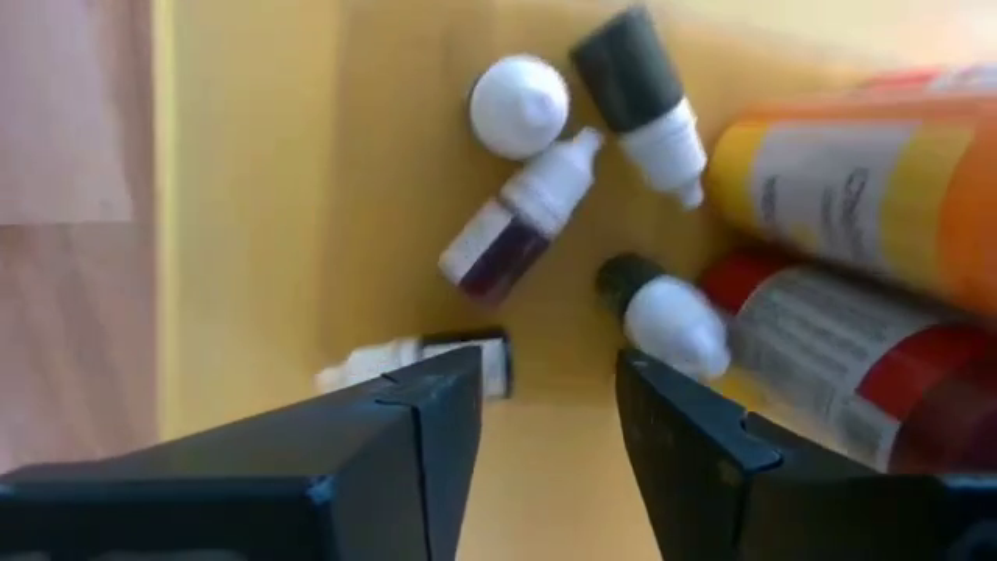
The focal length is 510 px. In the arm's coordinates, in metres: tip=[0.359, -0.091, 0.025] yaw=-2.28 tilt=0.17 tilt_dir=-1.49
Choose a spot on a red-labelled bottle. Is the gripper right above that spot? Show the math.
Red-labelled bottle: at (877, 363)
Spot straight below the gripper: (530, 319)
Error right in the picture ≈ 0.053 m
Error up in the picture ≈ 0.009 m (as if seen from straight overhead; perspective puts the point's pixel below the landing spot)
Picture right, in the arm's axes = (cos(yaw), sin(yaw)) = (cos(-2.28), sin(-2.28)) = (-0.651, -0.759)
Picture up, in the arm's axes = (-sin(yaw), cos(yaw)) = (0.759, -0.651)
Move = error right * picture right + error up * picture up = 0.053 * (-0.651, -0.759) + 0.009 * (0.759, -0.651) = (-0.028, -0.046) m
New position = tip + move = (0.359, -0.091) + (-0.028, -0.046) = (0.331, -0.137) m
Length of the move = sqrt((-0.028)^2 + (-0.046)^2) = 0.054 m
Lined up (within 0.02 m)? 0.054 >= 0.02, so no
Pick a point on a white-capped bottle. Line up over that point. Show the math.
White-capped bottle: at (673, 324)
Spot straight below the gripper: (530, 319)
Error right in the picture ≈ 0.025 m
Error up in the picture ≈ 0.009 m
Picture right, in the arm's axes = (cos(yaw), sin(yaw)) = (cos(-2.28), sin(-2.28)) = (-0.651, -0.759)
Picture up, in the arm's axes = (-sin(yaw), cos(yaw)) = (0.759, -0.651)
Move = error right * picture right + error up * picture up = 0.025 * (-0.651, -0.759) + 0.009 * (0.759, -0.651) = (-0.009, -0.025) m
New position = tip + move = (0.359, -0.091) + (-0.009, -0.025) = (0.350, -0.116) m
Length of the move = sqrt((-0.009)^2 + (-0.025)^2) = 0.027 m
Lined up before moving (within 0.02 m)? 0.027 >= 0.02, so no
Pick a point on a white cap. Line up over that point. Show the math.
White cap: at (521, 88)
Spot straight below the gripper: (530, 319)
Error right in the picture ≈ -0.005 m
Error up in the picture ≈ 0.059 m
Picture right, in the arm's axes = (cos(yaw), sin(yaw)) = (cos(-2.28), sin(-2.28)) = (-0.651, -0.759)
Picture up, in the arm's axes = (-sin(yaw), cos(yaw)) = (0.759, -0.651)
Move = error right * picture right + error up * picture up = -0.005 * (-0.651, -0.759) + 0.059 * (0.759, -0.651) = (0.048, -0.035) m
New position = tip + move = (0.359, -0.091) + (0.048, -0.035) = (0.407, -0.126) m
Length of the move = sqrt(0.048^2 + (-0.035)^2) = 0.059 m
Lined up before moving (within 0.02 m)? 0.059 >= 0.02, so no
